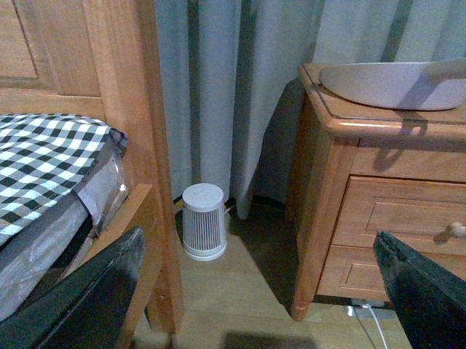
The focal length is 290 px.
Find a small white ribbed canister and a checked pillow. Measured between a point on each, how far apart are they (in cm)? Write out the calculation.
Small white ribbed canister: pixel (202, 231), depth ≈ 81.6 cm
Checked pillow: pixel (44, 161), depth ≈ 28.9 cm
Offset across the image ≈ 19.8 cm
Depth offset = 81.6 − 28.9 = 52.7 cm
Distance = √(offset across the image² + depth offset²) = √(19.8² + 52.7²) = 56.3 cm
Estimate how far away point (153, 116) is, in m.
0.392
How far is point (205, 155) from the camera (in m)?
0.866
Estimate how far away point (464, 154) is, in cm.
40.1
